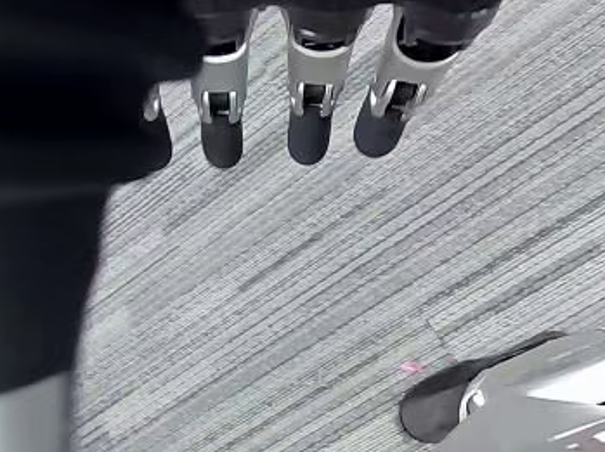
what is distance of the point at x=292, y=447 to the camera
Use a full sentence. The camera sees the point at x=292, y=447 at a depth of 59.1 cm.
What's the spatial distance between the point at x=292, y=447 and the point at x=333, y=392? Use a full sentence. The direct distance between the point at x=292, y=447 and the point at x=333, y=392 works out to 8.1 cm.
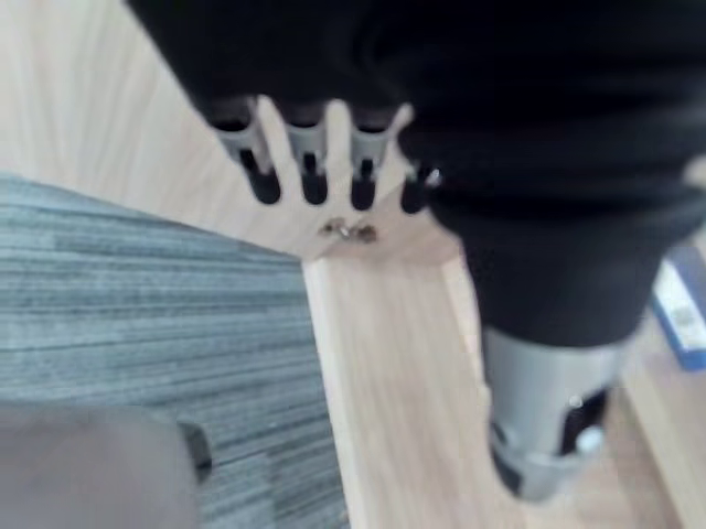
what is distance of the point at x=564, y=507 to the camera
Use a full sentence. The camera sees the point at x=564, y=507 at a depth of 56.0 cm.
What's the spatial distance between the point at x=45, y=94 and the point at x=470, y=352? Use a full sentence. The direct distance between the point at x=45, y=94 and the point at x=470, y=352 works out to 76.9 cm.
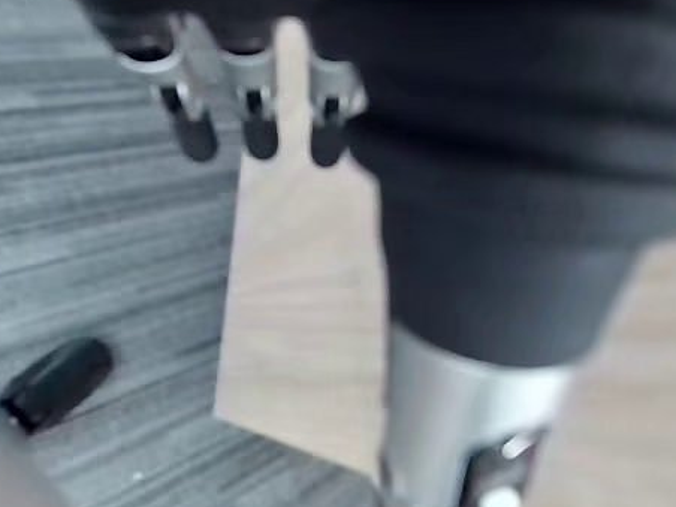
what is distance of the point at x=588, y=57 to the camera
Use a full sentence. The camera sees the point at x=588, y=57 at a depth of 4.4 cm.
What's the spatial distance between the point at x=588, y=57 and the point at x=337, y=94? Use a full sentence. The direct distance between the point at x=588, y=57 and the point at x=337, y=94 works out to 9.8 cm.
